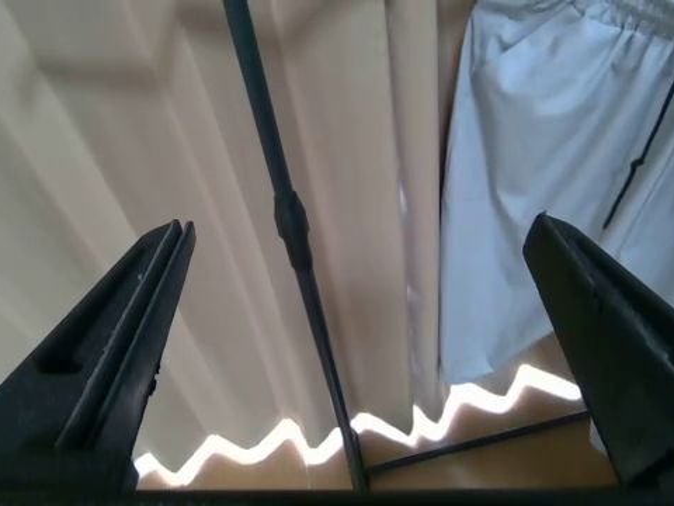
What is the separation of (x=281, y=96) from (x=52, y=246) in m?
0.44

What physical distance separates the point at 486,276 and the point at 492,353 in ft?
0.69

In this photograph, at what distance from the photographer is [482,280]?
777mm

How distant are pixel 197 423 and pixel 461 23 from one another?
1054 millimetres

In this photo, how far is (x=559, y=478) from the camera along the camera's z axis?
1033 mm

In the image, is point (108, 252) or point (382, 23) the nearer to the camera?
point (382, 23)

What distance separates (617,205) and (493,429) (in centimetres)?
74.1

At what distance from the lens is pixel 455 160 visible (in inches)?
25.27

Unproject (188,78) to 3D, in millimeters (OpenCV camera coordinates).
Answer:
(-177, -208, 542)

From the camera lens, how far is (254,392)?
106.8 cm

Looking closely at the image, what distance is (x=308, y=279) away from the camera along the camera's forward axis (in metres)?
0.55

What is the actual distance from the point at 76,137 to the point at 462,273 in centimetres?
59.9

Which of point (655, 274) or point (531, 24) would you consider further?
point (655, 274)

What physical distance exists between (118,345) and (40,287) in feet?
2.56

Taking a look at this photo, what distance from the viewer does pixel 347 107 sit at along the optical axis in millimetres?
614

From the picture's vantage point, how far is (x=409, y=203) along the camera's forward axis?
0.70m

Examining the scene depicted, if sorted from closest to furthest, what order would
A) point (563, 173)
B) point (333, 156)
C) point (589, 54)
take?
point (589, 54) → point (563, 173) → point (333, 156)

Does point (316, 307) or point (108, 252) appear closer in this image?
point (316, 307)

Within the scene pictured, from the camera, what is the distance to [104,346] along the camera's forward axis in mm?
105

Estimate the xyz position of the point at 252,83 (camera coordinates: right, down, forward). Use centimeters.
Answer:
(-7.4, -14.5, 39.4)

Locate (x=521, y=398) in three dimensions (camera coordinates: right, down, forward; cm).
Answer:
(46.3, 36.7, 117.3)

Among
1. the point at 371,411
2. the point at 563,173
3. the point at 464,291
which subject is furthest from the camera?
the point at 371,411

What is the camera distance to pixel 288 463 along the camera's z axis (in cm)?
116.6
